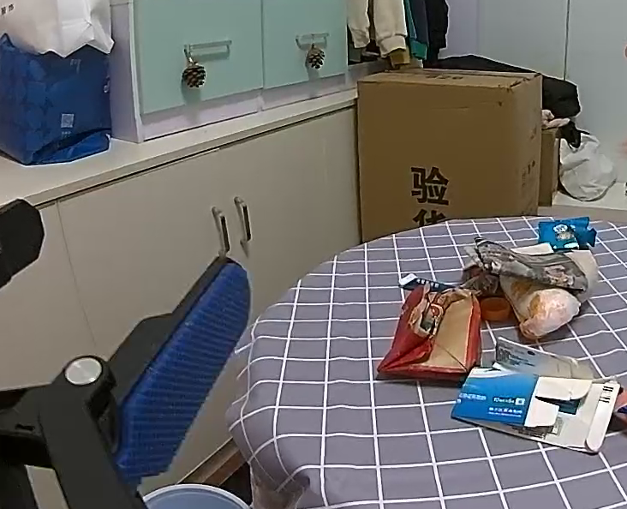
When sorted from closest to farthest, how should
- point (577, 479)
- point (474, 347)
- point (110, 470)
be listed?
point (110, 470) → point (577, 479) → point (474, 347)

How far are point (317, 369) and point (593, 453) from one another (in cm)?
24.0

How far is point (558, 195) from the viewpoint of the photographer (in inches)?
63.37

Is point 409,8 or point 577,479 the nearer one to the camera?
point 577,479

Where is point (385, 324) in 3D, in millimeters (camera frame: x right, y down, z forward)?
(68, 70, 527)

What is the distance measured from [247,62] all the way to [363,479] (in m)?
1.047

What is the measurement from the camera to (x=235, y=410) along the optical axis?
459 mm

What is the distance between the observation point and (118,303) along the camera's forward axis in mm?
925

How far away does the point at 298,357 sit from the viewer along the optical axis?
490 mm

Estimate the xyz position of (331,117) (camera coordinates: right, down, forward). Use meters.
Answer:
(0.045, -0.354, 1.348)

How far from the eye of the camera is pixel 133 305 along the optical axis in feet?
3.129

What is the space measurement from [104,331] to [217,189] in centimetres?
37.5

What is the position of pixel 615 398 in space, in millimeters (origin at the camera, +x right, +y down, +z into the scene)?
(206, 118, 332)

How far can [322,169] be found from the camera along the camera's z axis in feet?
4.462

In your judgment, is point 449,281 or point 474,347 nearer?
point 474,347

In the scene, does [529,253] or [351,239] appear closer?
[529,253]

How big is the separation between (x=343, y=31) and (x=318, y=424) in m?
1.288

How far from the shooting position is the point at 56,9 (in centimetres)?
79.8

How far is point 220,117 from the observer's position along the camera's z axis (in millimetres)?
1176

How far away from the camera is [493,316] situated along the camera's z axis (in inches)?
19.91

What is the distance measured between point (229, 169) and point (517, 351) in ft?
2.624

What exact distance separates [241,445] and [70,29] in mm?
750

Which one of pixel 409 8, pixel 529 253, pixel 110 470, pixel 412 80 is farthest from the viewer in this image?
pixel 409 8
